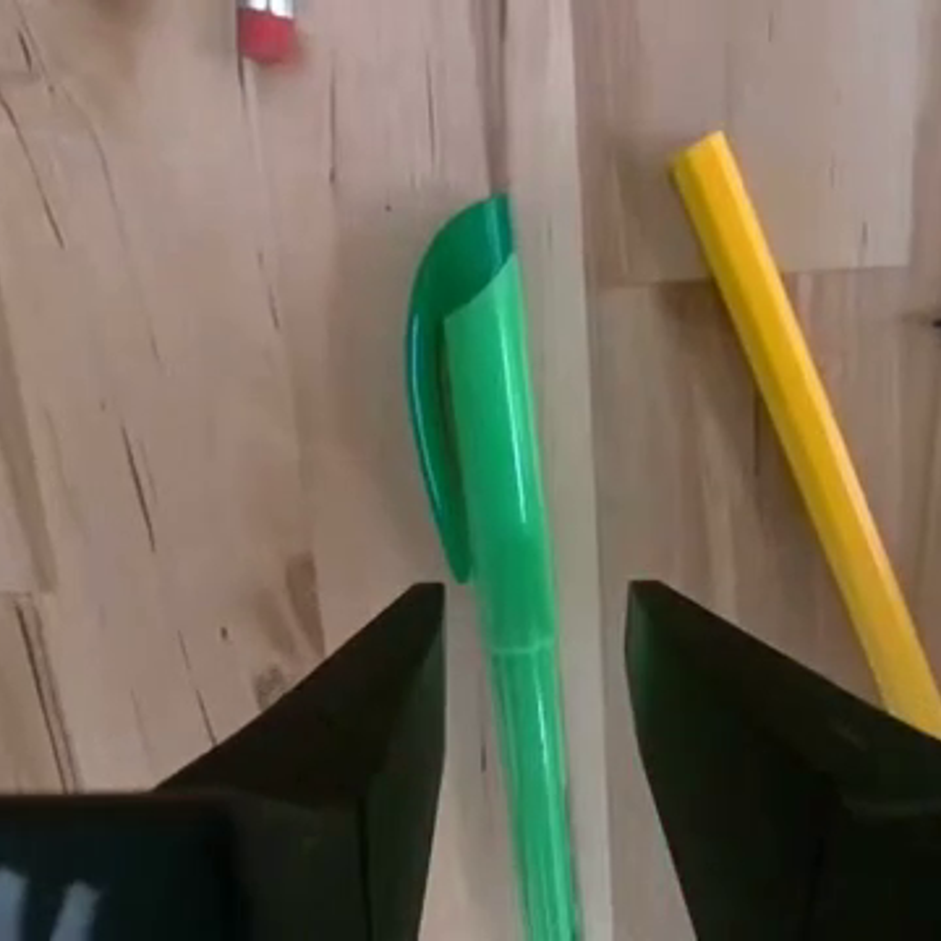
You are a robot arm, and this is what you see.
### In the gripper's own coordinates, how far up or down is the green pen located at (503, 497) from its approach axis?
up by 10 mm

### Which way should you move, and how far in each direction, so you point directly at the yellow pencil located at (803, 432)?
right by 36 mm, up by 20 mm

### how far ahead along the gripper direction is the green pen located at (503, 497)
15 mm

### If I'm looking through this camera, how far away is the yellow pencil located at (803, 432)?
116 mm

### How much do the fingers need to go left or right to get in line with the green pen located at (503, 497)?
left by 5 mm

